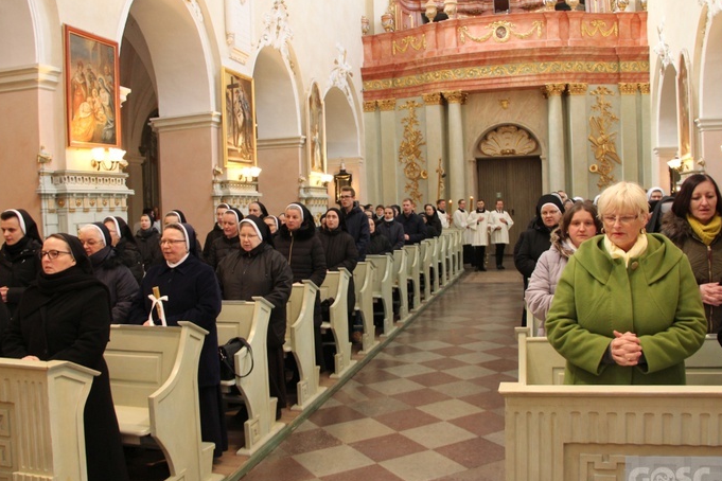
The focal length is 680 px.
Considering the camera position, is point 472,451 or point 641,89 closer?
point 472,451

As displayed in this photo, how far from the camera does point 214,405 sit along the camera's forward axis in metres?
4.42

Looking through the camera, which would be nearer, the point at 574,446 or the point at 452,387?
the point at 574,446

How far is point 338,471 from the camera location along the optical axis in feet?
14.6

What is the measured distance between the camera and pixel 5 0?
7.43 m

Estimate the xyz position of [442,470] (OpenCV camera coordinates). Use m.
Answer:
(0.53, 1.48, 4.39)

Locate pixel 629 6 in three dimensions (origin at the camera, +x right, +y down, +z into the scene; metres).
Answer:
(7.61, -6.63, 19.34)

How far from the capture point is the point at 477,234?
16968mm

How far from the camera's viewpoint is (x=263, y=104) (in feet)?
47.8

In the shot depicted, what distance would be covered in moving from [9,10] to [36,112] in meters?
1.14

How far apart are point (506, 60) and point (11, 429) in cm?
1725

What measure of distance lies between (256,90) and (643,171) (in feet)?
35.6

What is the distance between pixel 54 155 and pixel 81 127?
0.47 meters

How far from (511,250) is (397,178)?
14.0ft

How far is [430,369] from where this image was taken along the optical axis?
714 centimetres

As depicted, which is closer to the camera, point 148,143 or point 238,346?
point 238,346

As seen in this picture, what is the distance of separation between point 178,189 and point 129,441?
7.91 meters

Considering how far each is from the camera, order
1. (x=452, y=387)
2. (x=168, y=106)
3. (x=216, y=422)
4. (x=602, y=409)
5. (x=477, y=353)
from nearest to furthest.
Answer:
(x=602, y=409), (x=216, y=422), (x=452, y=387), (x=477, y=353), (x=168, y=106)

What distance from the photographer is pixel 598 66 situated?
18425mm

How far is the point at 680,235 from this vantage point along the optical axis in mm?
3738

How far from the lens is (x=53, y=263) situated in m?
3.42

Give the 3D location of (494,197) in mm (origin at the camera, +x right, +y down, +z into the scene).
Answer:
(4043, -1299, 20661)

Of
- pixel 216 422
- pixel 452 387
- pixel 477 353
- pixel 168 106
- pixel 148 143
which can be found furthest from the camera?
pixel 148 143
